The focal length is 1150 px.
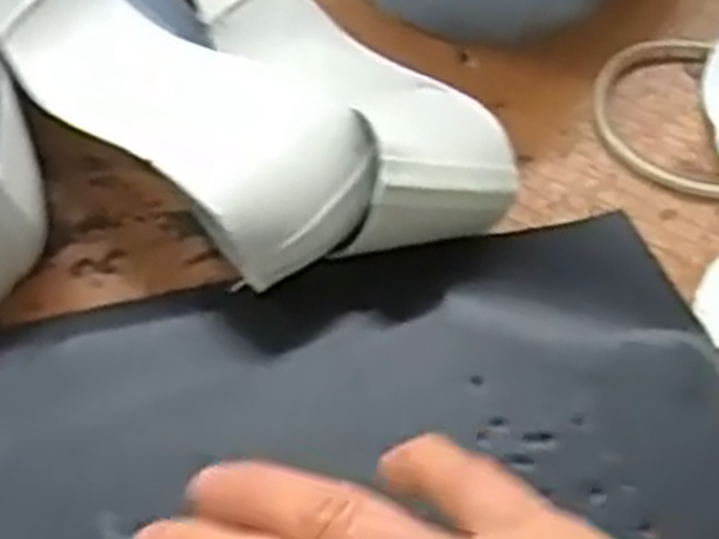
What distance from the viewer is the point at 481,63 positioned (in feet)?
1.618

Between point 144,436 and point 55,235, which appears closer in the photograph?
point 144,436

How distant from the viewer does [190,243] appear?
44.9cm

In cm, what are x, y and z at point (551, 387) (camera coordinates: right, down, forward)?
(6.5, 4.0, 38.9)

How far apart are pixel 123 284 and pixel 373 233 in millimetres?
107

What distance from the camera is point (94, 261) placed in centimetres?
44.8

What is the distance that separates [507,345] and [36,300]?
0.588ft

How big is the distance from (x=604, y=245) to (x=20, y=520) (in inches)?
8.99

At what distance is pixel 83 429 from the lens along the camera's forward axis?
0.389 metres

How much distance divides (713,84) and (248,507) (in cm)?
28.8

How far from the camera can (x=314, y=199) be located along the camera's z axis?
1.278ft

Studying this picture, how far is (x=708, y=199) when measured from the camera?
45.0 cm

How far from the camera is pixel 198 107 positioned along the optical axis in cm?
41.5

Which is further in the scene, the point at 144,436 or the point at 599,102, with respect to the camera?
the point at 599,102

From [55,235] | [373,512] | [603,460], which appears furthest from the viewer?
[55,235]

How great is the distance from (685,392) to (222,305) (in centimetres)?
16.4

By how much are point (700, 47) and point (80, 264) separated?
273 millimetres

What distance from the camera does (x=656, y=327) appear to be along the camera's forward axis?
1.310 feet

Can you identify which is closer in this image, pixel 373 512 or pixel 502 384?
pixel 373 512

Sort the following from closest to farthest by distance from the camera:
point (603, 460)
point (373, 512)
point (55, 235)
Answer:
point (373, 512)
point (603, 460)
point (55, 235)

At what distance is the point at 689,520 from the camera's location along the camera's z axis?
357 millimetres

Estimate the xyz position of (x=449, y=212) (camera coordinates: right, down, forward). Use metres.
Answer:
(0.032, -0.020, 0.407)

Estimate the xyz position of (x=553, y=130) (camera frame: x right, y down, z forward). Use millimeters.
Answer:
(80, -58, 471)
